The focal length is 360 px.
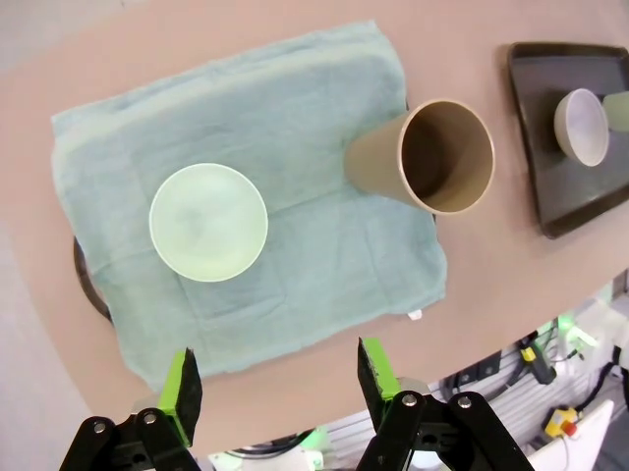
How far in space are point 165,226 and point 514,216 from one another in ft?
1.487

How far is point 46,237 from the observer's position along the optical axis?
0.358 meters

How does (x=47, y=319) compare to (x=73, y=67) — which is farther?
(x=47, y=319)

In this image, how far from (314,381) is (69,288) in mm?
338

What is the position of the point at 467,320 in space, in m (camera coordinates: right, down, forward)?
(0.228, 0.111, 0.466)

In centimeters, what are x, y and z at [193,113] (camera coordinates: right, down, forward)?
(-12.1, -13.7, 34.8)

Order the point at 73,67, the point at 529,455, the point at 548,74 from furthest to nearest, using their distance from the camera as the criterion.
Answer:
the point at 529,455 > the point at 548,74 > the point at 73,67

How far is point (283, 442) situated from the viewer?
577 millimetres

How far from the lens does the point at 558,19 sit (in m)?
0.400

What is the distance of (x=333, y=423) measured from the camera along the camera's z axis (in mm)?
635

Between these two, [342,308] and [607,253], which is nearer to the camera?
[342,308]

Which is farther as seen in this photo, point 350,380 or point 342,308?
point 350,380

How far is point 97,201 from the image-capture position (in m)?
0.351

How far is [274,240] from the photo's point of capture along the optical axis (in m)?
0.394

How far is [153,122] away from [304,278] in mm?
242

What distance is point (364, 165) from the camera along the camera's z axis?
0.320m

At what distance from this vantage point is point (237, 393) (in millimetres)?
433

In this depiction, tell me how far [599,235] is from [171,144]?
689 mm

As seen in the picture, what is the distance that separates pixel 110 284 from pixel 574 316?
942 mm

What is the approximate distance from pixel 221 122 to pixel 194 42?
104mm

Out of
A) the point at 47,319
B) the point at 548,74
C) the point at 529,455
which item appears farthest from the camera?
the point at 529,455

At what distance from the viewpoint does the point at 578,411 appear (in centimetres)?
76.4

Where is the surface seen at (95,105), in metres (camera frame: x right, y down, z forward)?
(-0.243, -0.158, 0.339)
